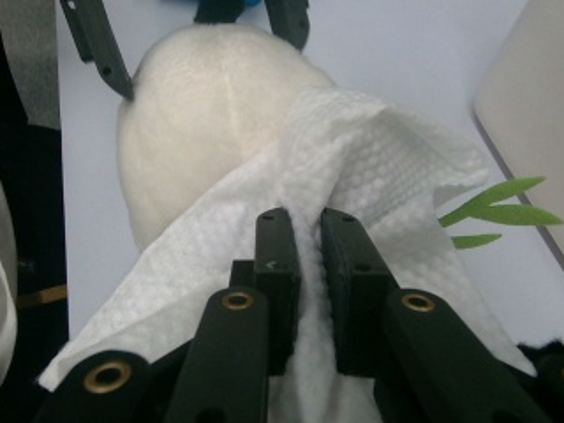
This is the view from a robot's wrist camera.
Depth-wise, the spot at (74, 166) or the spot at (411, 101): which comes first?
the spot at (74, 166)

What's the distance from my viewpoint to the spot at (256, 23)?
0.366 metres

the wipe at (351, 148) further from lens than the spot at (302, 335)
yes

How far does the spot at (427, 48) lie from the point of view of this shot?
0.362 metres

